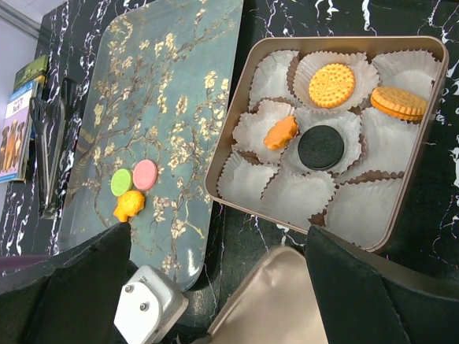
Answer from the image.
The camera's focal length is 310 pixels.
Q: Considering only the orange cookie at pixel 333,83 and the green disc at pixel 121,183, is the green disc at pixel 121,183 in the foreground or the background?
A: The background
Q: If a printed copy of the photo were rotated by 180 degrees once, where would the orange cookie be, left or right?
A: Left
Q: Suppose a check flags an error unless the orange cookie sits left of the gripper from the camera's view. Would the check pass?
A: No
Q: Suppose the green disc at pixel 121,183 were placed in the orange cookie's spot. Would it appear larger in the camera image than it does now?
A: Yes
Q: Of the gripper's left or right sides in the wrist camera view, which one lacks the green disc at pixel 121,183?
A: Right
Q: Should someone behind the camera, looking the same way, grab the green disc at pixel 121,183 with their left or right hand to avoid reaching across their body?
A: Left
